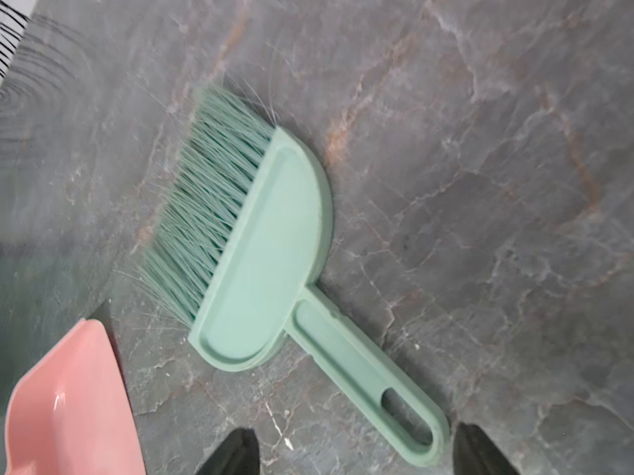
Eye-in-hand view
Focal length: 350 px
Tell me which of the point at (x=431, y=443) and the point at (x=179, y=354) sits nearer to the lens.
The point at (x=431, y=443)
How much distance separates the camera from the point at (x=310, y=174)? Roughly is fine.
~0.16 m
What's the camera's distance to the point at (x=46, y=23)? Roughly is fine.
~0.40 m
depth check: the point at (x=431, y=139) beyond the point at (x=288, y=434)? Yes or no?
No
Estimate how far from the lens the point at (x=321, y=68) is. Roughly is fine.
~0.17 m
